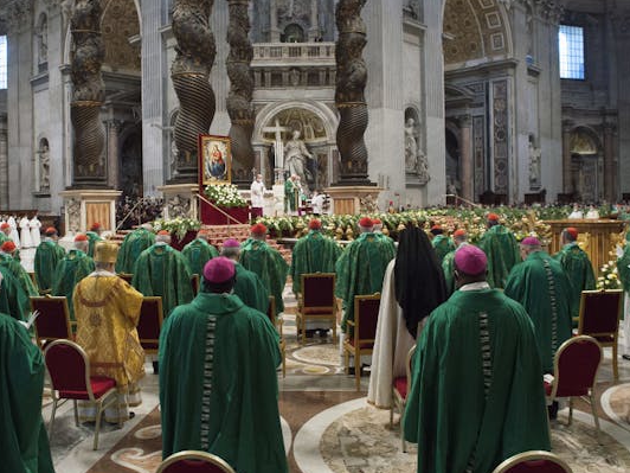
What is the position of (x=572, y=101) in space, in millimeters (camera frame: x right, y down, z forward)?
(14555, -7654, 37670)

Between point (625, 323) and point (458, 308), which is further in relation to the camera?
point (625, 323)

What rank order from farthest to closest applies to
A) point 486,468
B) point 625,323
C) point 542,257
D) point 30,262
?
point 30,262, point 625,323, point 542,257, point 486,468

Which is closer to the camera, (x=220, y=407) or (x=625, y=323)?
(x=220, y=407)

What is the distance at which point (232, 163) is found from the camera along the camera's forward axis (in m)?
15.2

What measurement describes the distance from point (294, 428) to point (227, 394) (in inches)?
92.5

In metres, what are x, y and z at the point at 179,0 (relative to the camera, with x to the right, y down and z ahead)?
(-2.42, -4.20, 11.50)

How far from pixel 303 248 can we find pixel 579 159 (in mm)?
33856

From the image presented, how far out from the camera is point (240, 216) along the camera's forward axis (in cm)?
1270

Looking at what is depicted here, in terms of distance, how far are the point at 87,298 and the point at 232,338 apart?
2521 millimetres

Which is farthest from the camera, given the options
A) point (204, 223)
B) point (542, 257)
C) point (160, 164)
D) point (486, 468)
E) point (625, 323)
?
point (160, 164)

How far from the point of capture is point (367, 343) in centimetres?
630

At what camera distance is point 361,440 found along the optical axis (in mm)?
5169

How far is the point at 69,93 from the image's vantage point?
29.2 metres

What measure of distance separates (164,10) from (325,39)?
6096 millimetres

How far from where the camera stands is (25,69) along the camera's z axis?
108 feet

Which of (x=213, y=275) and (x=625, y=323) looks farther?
(x=625, y=323)

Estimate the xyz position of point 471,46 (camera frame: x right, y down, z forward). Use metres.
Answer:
(7.56, -9.15, 31.83)

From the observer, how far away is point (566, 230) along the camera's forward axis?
7097mm

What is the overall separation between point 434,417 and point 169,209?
404 inches

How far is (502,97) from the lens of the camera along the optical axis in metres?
31.0

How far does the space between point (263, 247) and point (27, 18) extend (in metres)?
30.1

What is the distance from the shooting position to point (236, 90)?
14895 mm
